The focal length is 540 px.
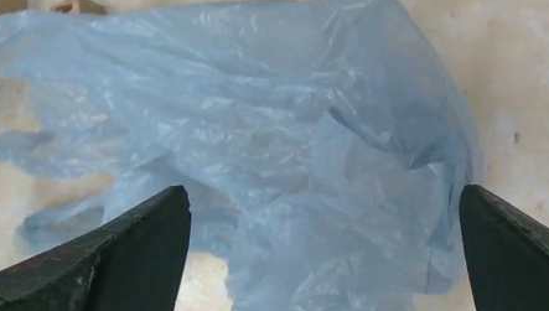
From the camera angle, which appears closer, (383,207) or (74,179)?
(383,207)

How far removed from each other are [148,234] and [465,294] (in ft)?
0.892

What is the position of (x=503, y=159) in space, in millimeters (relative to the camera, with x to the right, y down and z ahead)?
(147, 3, 331)

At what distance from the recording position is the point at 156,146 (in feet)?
1.191

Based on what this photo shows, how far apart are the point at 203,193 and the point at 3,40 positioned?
17.0 cm

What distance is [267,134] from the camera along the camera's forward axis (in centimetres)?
32.0

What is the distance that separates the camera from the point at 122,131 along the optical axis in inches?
15.02

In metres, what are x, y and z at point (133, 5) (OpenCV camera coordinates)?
(-0.118, -0.127, 0.461)

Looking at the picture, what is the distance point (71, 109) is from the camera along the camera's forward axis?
394mm

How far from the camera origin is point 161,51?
1.130ft

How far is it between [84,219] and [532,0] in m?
0.378

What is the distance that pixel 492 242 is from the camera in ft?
0.378

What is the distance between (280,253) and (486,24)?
20.1 cm

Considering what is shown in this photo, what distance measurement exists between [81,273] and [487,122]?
0.987 ft

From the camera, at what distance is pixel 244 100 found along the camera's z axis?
32.4 centimetres

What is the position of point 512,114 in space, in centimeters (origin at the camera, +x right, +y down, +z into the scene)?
(15.4, -2.6, 33.0)

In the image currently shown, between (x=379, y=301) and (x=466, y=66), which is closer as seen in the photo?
(x=379, y=301)

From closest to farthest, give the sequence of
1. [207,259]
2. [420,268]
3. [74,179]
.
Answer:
[420,268] → [207,259] → [74,179]

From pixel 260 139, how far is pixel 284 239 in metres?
0.061

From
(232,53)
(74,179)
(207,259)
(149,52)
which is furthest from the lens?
(74,179)

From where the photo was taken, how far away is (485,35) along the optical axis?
340 mm

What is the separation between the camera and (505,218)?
111mm
